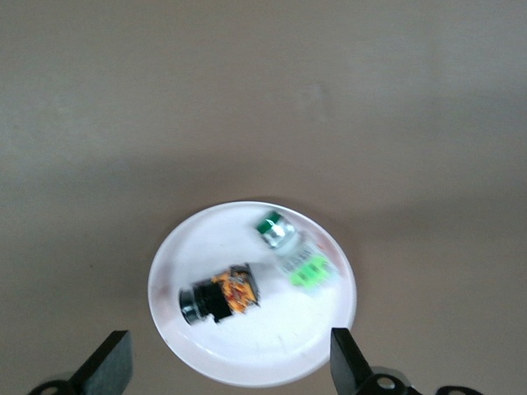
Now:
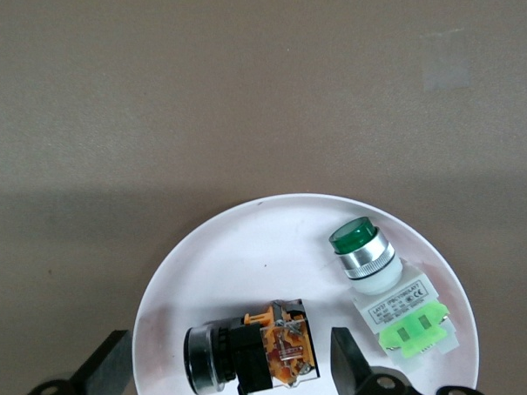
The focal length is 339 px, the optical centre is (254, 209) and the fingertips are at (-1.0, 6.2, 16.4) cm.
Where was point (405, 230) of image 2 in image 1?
[297, 215]
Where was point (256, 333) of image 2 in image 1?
[218, 286]
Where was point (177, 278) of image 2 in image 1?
[169, 258]
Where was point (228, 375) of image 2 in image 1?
[206, 311]
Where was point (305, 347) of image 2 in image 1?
[248, 291]
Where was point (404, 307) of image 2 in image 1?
[300, 261]
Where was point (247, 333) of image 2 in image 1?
[213, 287]
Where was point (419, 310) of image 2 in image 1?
[308, 261]
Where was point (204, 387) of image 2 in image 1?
[194, 320]
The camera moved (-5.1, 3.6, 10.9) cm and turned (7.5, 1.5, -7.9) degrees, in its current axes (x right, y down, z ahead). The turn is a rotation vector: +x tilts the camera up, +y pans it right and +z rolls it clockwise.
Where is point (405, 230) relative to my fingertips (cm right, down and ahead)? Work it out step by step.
Match in image 1: (297, 215)
Lens distortion: small
Without the rotation = (297, 215) rotated by (-7.5, -1.5, 7.9) degrees = (284, 265)
Shift in x = 284 - 405 = -121 px
Pixels from centre = 284 - 254 = 30 px
Depth = (focal length × move right - pixels from centre × move ahead) / shift = (339 × (-5.1) - 30 × 10.9) / (-121) = (-1728.9 - 327) / (-121) = -2055.9 / (-121) = 17.0 cm
Right of the camera = (x - centre x) × depth / focal length = (405 - 254) × 17.0 / 339 = 7.6 cm
Down from the camera = (y - centre y) × depth / focal length = (230 - 209) × 17.0 / 339 = 1.1 cm
Offset = (right, down, depth) - fingertips = (7.6, 1.1, 17.0) - (-1.0, 6.2, 16.4) = (8.6, -5.1, 0.6) cm
Would the fingertips close on that exact spot? no
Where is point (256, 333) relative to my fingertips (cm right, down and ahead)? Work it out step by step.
Match in image 1: (218, 286)
Lens distortion: small
Without the rotation = (218, 286) rotated by (-7.5, -1.5, 7.9) degrees = (194, 328)
Shift in x = 194 - 256 = -62 px
Pixels from centre = 194 - 254 = -60 px
Depth = (focal length × move right - pixels from centre × move ahead) / shift = (339 × (-5.1) - (-60) × 10.9) / (-62) = (-1728.9 - (-654)) / (-62) = -1074.9 / (-62) = 17.3 cm
Right of the camera = (x - centre x) × depth / focal length = (256 - 254) × 17.3 / 339 = 0.1 cm
Down from the camera = (y - centre y) × depth / focal length = (333 - 209) × 17.3 / 339 = 6.3 cm
Offset = (right, down, depth) - fingertips = (0.1, 6.3, 17.3) - (-1.0, 6.2, 16.4) = (1.1, 0.1, 0.9) cm
Would the fingertips close on that exact spot? maybe
